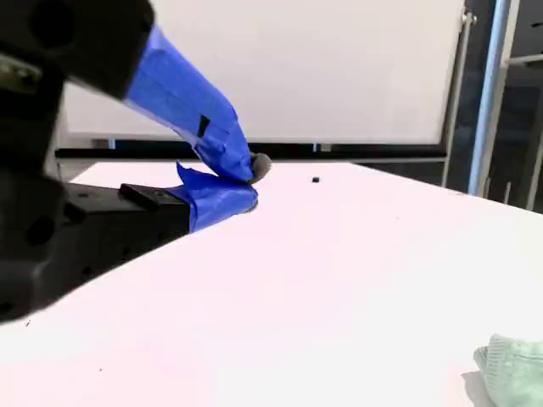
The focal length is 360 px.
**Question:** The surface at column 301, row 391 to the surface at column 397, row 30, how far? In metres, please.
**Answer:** about 1.070 m

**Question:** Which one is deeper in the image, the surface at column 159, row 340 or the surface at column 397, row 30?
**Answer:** the surface at column 397, row 30

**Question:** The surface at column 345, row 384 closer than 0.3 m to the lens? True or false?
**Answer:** true

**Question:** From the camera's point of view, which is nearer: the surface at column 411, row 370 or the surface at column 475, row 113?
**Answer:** the surface at column 411, row 370

